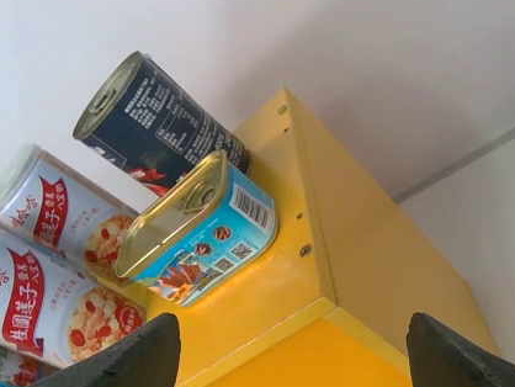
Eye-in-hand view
Are the gripper's fingertips right or left of the steel can near [216, 221] from this viewpoint?
a) left
b) right
b) right
To align with the stationary gripper, must the dark can near [142, 122] move right?
a) No
b) Yes
b) Yes
With the steel can near [216, 221] as the fixed target, is the dark can near [142, 122] moved down or up in the image?
a) up
b) down
b) down
